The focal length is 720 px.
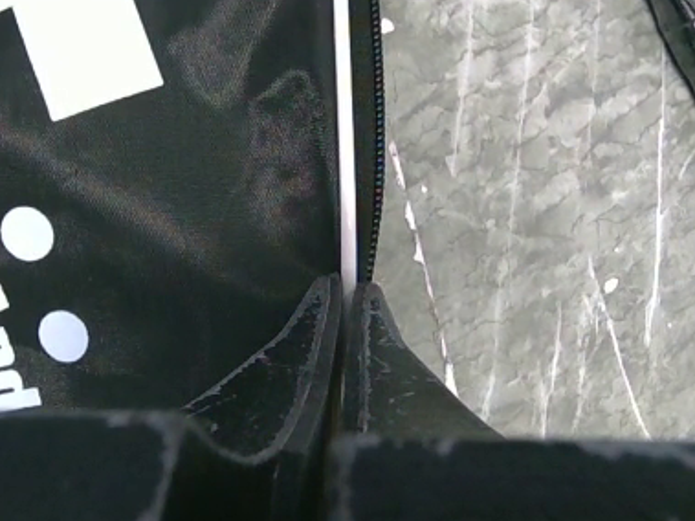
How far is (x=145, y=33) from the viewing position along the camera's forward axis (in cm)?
17.0

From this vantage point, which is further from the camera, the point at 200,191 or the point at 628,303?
the point at 628,303

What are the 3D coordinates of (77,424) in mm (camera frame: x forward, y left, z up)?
(36, 13, -8)

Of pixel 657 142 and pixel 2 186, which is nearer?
pixel 2 186

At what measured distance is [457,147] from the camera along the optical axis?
0.884ft

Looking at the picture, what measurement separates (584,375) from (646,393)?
0.036 metres

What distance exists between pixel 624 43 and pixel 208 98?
211 millimetres

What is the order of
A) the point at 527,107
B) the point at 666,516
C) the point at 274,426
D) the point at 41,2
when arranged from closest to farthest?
the point at 666,516, the point at 274,426, the point at 41,2, the point at 527,107

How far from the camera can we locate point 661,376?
309 mm

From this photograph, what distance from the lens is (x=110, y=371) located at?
17.4 centimetres

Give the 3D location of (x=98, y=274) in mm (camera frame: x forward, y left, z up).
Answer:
(172, 58, -3)

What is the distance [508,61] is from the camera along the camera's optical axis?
27.9cm

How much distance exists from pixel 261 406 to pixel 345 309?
0.142ft

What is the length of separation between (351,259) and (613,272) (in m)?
0.192

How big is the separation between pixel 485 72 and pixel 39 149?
170 millimetres

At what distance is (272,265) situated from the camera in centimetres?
17.3

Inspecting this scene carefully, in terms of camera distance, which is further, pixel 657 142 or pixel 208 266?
pixel 657 142

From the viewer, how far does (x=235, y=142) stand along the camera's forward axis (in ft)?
0.561

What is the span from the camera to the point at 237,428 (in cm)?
7.7

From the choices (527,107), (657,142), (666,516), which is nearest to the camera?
(666,516)

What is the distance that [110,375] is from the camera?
0.573 ft

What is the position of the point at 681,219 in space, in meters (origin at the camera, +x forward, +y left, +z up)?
(0.315, -0.150, 0.019)

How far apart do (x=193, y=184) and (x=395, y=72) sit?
0.379 ft
